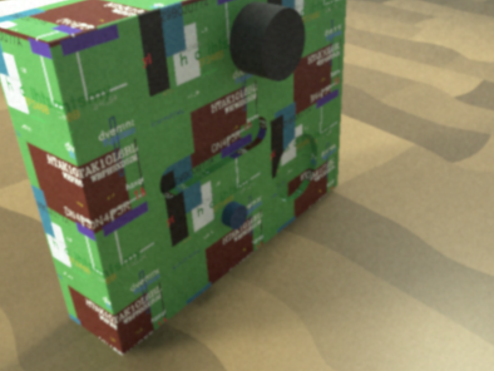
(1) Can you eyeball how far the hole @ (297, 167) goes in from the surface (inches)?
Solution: 0.2 inches
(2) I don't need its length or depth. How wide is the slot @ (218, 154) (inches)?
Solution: 0.6 inches
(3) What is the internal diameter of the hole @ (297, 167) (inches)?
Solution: 1.6 inches
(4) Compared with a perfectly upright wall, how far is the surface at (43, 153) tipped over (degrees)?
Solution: 0°
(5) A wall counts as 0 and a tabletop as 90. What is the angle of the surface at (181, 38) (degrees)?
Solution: 0°
